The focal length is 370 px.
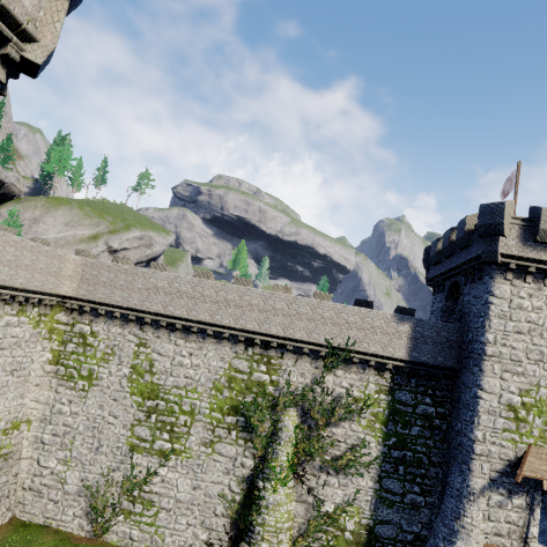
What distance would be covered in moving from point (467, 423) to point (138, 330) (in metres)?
19.8

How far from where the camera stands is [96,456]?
22.7 m

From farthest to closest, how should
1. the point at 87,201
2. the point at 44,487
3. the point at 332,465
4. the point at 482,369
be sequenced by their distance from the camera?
the point at 87,201 → the point at 44,487 → the point at 332,465 → the point at 482,369

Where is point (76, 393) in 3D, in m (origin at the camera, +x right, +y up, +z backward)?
(-12.01, -7.47, -23.48)

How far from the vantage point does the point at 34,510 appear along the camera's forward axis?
889 inches

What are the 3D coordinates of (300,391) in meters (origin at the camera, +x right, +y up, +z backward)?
(1.67, -7.15, -22.04)

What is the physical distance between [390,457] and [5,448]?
72.0 feet

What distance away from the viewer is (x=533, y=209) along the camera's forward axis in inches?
754

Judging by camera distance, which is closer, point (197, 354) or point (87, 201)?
point (197, 354)

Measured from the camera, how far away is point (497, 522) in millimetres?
17115

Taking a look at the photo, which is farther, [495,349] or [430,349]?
[430,349]

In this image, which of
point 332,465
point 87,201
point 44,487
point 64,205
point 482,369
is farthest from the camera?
point 87,201

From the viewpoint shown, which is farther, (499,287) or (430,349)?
(430,349)

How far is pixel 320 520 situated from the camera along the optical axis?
20707 millimetres

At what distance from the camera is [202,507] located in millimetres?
21541

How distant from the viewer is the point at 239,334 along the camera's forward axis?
22579mm

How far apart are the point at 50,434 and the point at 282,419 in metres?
14.2

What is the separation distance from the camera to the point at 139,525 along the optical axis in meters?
21.8

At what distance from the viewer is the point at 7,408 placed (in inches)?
860

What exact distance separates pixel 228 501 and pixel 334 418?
7.79 metres

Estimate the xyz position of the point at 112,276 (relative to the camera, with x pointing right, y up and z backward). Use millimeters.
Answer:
(-9995, -278, -23979)

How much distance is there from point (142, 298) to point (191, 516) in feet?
43.0

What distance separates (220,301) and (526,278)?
17.2 meters
